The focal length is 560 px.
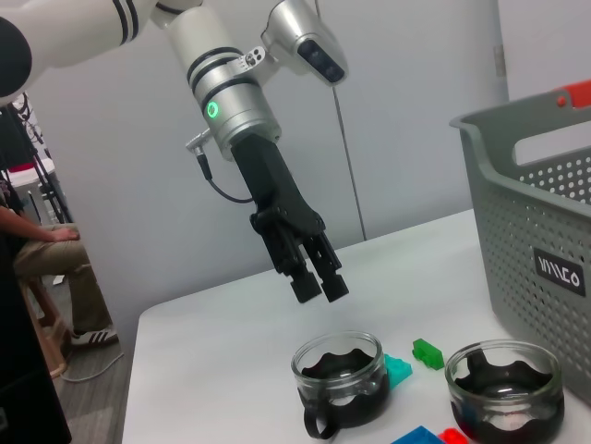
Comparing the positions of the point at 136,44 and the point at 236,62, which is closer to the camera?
the point at 236,62

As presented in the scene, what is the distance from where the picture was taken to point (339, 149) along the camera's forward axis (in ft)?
2.81

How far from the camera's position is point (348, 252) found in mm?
834

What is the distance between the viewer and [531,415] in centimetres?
36.7

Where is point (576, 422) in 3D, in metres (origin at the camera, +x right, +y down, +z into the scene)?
(0.193, 0.139, 0.395)

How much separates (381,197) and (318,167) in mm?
116

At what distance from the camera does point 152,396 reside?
1.886 ft

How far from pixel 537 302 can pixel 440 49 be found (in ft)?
1.71

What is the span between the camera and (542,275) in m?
0.41

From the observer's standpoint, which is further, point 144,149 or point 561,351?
point 144,149

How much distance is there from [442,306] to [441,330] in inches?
2.06

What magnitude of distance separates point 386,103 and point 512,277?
448mm

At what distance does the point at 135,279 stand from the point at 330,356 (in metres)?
0.45

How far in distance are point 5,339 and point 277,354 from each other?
0.34 meters

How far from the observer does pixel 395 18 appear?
0.82 meters

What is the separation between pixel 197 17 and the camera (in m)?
0.56

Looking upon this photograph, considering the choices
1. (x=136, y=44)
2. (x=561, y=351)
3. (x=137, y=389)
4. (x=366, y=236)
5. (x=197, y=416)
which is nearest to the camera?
(x=561, y=351)

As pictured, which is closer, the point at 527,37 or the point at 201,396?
the point at 201,396

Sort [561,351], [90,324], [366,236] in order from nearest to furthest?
[561,351]
[366,236]
[90,324]

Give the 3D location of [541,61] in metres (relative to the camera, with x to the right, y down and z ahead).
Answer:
(0.324, -0.219, 0.761)

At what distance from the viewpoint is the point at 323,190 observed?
2.848 feet

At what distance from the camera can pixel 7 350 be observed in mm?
683

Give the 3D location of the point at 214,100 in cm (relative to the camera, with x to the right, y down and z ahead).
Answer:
(-8.4, -12.0, 54.1)
